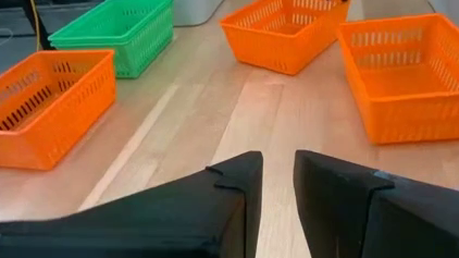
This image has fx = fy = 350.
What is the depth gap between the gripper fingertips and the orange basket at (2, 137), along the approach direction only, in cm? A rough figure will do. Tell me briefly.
19 centimeters ahead.
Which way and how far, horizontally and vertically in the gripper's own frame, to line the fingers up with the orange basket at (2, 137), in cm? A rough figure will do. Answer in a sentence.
To line the gripper up with the orange basket at (2, 137) in its own frame, it should move 23 centimeters to the left and 8 centimeters down.
